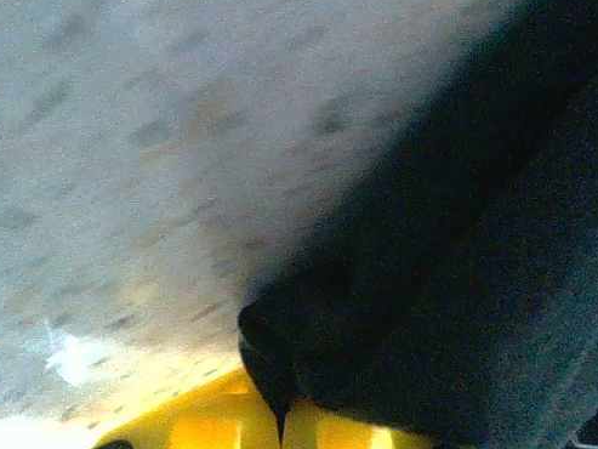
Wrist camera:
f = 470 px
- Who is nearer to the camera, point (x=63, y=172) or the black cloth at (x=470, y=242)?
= point (x=63, y=172)
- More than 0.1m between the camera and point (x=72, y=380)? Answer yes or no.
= No
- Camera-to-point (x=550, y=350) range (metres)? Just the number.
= 0.079
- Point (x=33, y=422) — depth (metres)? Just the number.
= 0.066
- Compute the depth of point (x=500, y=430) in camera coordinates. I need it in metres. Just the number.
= 0.084
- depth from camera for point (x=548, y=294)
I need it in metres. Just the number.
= 0.072
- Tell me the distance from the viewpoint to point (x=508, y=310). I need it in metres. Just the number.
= 0.074
